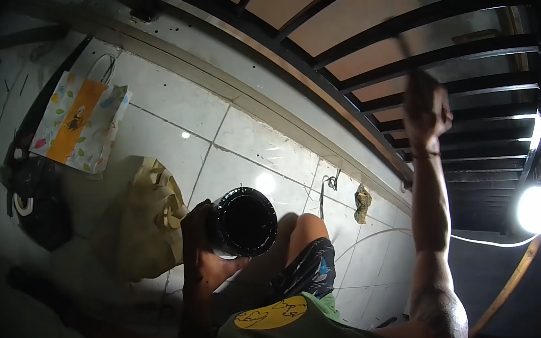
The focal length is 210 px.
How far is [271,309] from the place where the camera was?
1.122ft

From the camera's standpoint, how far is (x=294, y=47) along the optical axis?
40.8 centimetres

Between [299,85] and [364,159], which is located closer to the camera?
[299,85]

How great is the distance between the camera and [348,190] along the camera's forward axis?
0.89 m

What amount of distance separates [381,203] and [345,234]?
34.6 centimetres

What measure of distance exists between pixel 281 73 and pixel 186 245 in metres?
0.50

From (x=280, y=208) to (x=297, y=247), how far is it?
0.515 feet

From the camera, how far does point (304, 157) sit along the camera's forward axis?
76.0cm

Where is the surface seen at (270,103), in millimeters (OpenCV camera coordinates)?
(-1, -180, 553)

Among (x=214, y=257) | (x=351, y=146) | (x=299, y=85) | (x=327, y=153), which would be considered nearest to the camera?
(x=214, y=257)

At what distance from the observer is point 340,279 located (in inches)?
34.69

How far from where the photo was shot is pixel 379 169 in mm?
813

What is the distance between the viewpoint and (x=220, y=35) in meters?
0.46

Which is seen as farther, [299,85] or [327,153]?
[327,153]

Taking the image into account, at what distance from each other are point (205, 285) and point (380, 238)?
1091 mm

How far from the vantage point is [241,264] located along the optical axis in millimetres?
293

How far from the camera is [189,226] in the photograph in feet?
0.91

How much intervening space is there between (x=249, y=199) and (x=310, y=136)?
0.44m

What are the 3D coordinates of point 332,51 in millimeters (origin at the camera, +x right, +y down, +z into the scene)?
(130, -253, 380)

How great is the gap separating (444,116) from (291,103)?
421 mm

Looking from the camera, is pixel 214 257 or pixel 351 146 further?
pixel 351 146

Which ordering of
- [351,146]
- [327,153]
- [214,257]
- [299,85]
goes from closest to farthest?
1. [214,257]
2. [299,85]
3. [351,146]
4. [327,153]

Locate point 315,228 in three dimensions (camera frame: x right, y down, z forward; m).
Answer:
(0.139, 0.184, 0.619)
